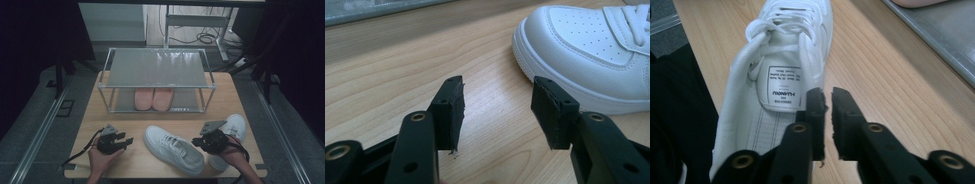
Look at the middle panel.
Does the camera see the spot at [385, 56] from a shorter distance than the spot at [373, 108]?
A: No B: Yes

A

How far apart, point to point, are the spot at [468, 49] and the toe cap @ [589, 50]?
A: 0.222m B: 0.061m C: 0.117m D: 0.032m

C

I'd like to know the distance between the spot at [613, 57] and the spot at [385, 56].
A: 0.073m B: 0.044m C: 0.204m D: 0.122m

C

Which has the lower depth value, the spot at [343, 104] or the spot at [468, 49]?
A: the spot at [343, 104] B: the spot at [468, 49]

A

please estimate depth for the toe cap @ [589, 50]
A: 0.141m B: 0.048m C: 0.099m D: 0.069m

A

